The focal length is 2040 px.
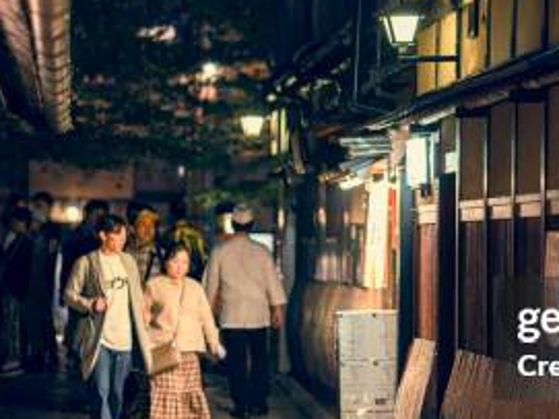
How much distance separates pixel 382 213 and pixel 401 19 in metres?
4.71

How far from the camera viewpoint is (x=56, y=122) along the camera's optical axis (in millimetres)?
17878

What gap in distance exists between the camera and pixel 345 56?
29.4 metres

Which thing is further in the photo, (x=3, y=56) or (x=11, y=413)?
(x=11, y=413)

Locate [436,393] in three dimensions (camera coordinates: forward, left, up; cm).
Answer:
(1912, -147, -172)

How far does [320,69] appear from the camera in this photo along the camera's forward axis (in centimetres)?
3209

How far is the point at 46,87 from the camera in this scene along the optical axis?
1440 centimetres

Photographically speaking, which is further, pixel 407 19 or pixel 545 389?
pixel 407 19

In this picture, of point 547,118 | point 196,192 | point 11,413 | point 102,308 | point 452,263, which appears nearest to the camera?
point 547,118

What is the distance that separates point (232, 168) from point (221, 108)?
1.87m

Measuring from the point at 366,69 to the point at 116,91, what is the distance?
23.6 metres

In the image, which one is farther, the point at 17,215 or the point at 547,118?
the point at 17,215

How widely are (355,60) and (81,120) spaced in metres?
23.3

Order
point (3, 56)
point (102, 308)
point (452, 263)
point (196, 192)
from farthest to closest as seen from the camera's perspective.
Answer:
point (196, 192), point (102, 308), point (452, 263), point (3, 56)

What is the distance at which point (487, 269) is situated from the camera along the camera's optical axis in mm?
17639

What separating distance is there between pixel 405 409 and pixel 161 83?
2912 centimetres

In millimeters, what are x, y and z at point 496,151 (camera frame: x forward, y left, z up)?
(17786, -1893, 505)

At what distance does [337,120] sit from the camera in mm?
29644

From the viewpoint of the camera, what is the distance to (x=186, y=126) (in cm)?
4919

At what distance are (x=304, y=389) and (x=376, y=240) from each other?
22.4ft

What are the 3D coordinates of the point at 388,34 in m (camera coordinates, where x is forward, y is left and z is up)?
(21.40, -1.15, 1.84)

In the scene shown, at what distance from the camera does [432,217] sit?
20263 millimetres

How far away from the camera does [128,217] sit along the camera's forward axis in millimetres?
29376
